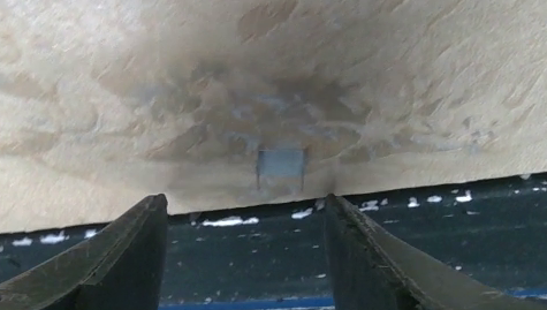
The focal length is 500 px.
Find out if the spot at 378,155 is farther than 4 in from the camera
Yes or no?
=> Yes
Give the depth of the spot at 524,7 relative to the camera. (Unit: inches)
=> 3.9 in
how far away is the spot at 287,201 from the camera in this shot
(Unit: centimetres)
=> 15.6 cm
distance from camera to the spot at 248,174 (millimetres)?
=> 146 mm
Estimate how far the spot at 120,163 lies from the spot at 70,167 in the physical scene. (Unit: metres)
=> 0.017 m
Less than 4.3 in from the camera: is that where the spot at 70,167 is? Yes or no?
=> No
